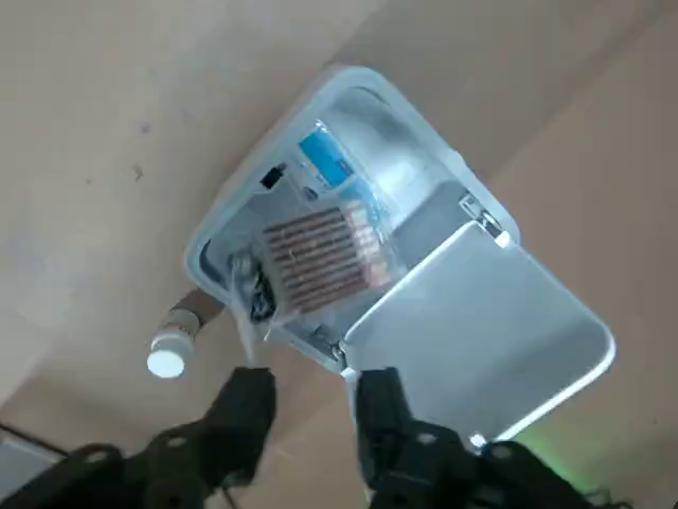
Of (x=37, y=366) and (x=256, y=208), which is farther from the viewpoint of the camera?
(x=37, y=366)

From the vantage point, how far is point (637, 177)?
1.185ft

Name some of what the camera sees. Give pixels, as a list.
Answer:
- grey waste bin (212, 238)

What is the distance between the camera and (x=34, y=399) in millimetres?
397

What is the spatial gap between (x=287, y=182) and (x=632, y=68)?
0.283 meters

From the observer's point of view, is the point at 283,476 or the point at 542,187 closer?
the point at 542,187

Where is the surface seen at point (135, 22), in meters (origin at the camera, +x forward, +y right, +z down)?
(0.264, -0.135, -0.154)

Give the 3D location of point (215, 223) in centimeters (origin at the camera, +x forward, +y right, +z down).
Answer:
(23.0, -7.1, -2.0)

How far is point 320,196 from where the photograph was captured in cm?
32.3

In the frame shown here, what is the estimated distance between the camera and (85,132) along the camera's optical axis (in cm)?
29.1

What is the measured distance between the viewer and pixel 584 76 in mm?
314

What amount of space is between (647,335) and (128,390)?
561 mm

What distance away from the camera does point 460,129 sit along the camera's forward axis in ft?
1.059

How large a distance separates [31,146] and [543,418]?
0.588 meters

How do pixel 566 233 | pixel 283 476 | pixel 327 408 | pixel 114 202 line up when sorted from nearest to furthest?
pixel 114 202
pixel 566 233
pixel 327 408
pixel 283 476

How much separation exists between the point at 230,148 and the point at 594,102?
0.952ft

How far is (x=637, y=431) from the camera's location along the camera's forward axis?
541mm

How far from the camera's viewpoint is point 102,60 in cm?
27.2
